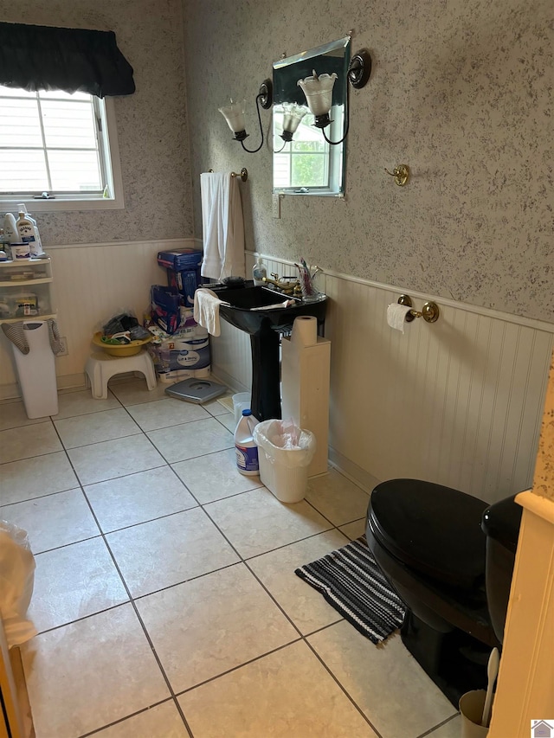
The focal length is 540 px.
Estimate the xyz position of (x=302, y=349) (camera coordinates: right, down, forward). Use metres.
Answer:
(0.11, -0.09, 2.39)

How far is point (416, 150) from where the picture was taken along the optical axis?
6.29 feet

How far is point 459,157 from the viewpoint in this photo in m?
1.76

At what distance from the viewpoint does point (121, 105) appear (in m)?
3.45

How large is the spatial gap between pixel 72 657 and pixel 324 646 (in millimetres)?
786

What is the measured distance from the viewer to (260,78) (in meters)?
2.73

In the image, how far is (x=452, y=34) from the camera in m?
1.70

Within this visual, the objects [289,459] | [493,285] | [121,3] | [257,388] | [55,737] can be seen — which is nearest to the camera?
[55,737]

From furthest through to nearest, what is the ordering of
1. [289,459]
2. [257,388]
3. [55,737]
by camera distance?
[257,388] > [289,459] > [55,737]

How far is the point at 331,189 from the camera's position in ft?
7.81

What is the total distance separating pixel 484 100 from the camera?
1.64m

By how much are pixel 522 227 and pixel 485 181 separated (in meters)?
0.21

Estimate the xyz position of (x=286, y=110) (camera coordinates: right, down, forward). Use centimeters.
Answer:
(5, -125, 258)

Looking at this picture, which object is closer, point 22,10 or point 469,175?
point 469,175

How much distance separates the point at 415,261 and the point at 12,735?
72.9 inches

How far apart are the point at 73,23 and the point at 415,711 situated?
3.81m

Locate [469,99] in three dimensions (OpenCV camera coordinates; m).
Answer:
(0.61, -0.85, 1.68)

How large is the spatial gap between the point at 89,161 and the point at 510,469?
3.16 meters

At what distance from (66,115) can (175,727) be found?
11.1 feet

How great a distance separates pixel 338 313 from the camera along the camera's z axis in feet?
8.18

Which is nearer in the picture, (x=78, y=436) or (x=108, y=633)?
(x=108, y=633)

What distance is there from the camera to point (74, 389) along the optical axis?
3.75 m

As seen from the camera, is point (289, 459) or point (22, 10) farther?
point (22, 10)
